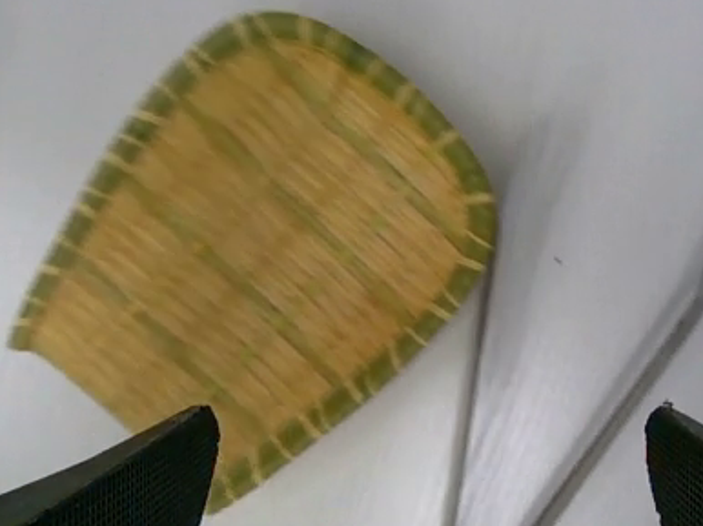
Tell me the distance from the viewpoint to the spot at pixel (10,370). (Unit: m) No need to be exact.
0.38 metres

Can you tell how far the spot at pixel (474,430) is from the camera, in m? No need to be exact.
0.35 metres

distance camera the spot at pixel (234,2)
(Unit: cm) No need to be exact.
37 centimetres

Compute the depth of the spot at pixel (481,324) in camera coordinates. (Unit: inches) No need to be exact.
14 inches

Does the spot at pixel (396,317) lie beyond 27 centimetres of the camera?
yes

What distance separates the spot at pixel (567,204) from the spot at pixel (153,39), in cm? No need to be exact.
22 centimetres

